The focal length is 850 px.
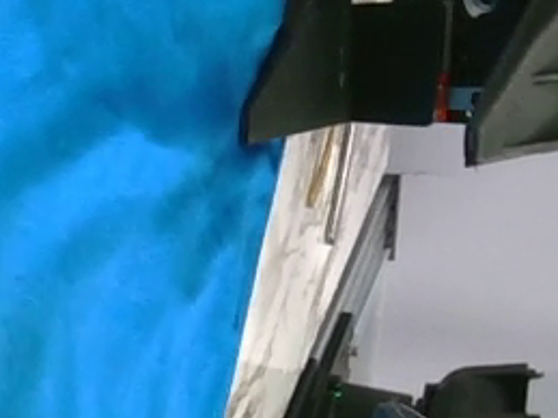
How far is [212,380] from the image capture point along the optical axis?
31.6 cm

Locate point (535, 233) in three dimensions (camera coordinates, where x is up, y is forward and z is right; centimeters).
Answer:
(-2.6, 83.8, 24.0)

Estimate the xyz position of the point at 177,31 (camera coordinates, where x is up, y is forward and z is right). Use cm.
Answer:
(5.0, 24.5, -2.9)

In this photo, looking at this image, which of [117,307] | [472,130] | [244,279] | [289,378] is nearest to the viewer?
[117,307]

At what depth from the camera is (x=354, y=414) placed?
58.7 cm

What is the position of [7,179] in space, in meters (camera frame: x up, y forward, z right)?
(0.006, 0.168, -0.055)

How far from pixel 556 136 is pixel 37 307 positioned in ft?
0.628

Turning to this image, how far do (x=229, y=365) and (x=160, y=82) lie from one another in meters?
0.136

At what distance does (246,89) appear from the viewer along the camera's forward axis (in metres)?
0.320

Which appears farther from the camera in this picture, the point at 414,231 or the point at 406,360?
the point at 406,360

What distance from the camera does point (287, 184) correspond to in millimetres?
422

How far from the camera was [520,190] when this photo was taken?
823 mm

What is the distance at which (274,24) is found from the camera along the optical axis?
1.080 ft

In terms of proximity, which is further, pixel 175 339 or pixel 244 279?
pixel 244 279

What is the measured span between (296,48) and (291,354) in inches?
8.67

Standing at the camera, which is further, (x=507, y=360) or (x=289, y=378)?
(x=507, y=360)

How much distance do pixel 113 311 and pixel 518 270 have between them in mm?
687

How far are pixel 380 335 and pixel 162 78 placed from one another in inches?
28.37

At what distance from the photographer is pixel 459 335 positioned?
0.904 metres

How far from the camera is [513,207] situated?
2.728ft

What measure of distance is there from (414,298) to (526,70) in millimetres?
632

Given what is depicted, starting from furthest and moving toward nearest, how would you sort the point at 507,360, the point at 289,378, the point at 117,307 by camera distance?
1. the point at 507,360
2. the point at 289,378
3. the point at 117,307

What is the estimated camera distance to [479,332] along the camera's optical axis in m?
0.897
